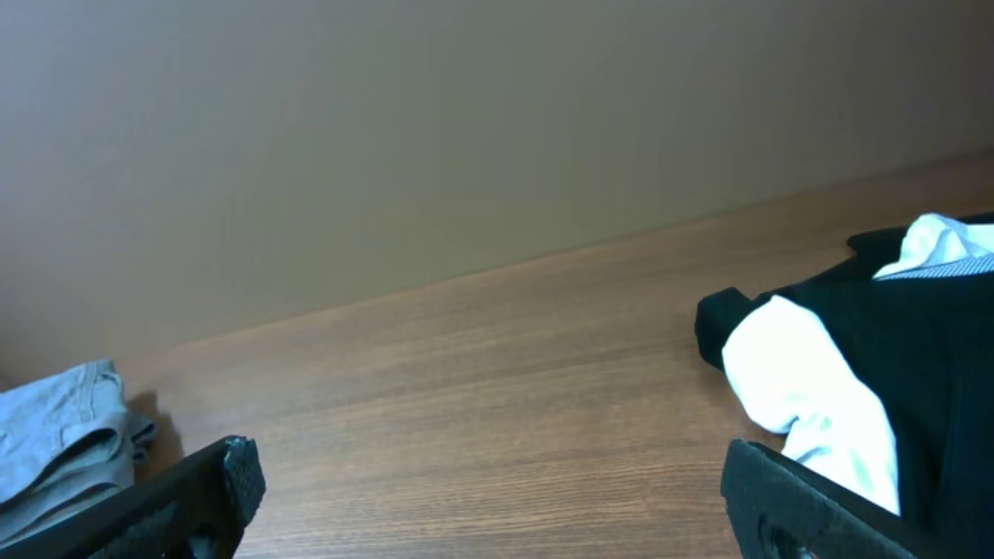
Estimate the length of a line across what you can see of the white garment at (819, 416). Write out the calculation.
Actual size ≈ 5.3 cm
Opposite edges: (786, 441), (863, 384)
Size in pixels = √((863 − 786)² + (441 − 384)²) = 96 px
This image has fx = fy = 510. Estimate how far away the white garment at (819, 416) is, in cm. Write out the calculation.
Depth = focal length × actual size / size in pixels = 510 × 5.3 / 96 = 28.2 cm
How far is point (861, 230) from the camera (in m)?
0.47
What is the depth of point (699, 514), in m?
0.27
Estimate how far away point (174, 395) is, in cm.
61.8
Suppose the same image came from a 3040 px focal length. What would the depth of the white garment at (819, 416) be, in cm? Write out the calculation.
Depth = focal length × actual size / size in pixels = 3040 × 5.3 / 96 = 167.8 cm
